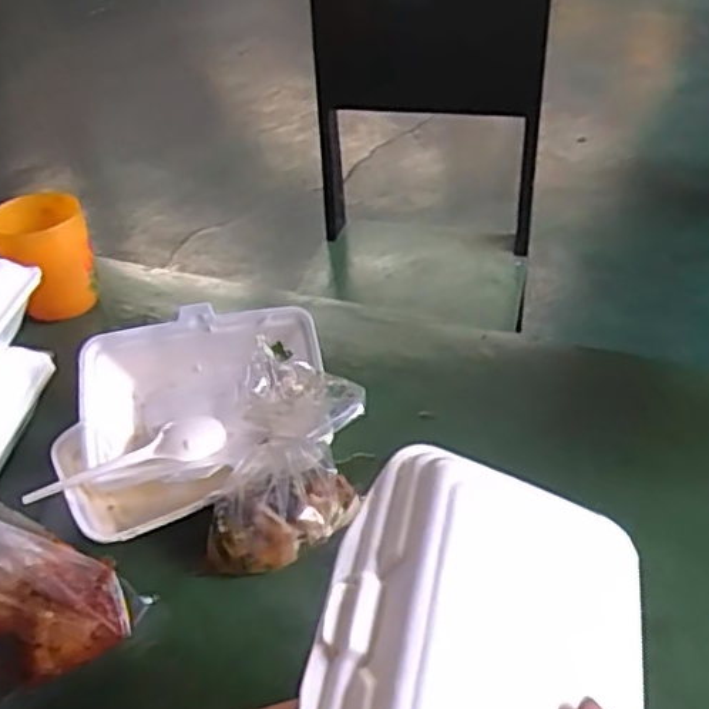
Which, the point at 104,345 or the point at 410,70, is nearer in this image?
the point at 104,345

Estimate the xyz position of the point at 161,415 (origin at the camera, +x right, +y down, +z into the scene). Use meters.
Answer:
(-0.149, 0.047, 0.620)

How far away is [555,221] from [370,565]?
1850mm

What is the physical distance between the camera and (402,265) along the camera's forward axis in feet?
4.005

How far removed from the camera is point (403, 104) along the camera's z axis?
3.812 ft

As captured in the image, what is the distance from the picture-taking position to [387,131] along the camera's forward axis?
2.497 meters

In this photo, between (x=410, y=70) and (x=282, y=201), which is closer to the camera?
(x=410, y=70)

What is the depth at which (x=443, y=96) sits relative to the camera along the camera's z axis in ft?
3.736

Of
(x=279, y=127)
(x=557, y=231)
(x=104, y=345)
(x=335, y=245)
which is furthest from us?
(x=279, y=127)

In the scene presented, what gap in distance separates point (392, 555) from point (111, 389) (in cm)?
36.6

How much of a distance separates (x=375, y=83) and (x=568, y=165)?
1.324 metres

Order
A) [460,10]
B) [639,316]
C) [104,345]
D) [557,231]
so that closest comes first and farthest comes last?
1. [104,345]
2. [460,10]
3. [639,316]
4. [557,231]

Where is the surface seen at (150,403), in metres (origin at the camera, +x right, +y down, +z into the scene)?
(-0.157, 0.038, 0.618)

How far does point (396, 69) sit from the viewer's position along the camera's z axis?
112.2 centimetres

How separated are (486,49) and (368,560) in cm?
93.1

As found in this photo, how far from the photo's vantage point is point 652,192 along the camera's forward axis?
202.6 cm

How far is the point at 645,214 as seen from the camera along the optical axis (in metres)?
2.004

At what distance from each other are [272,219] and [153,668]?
1.793 m

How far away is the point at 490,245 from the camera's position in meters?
1.258

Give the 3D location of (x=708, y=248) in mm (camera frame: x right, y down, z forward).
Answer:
(861, -258, 1955)

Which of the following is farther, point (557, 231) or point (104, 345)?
point (557, 231)

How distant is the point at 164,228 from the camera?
219.3 centimetres

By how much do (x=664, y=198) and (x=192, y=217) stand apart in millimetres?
1236
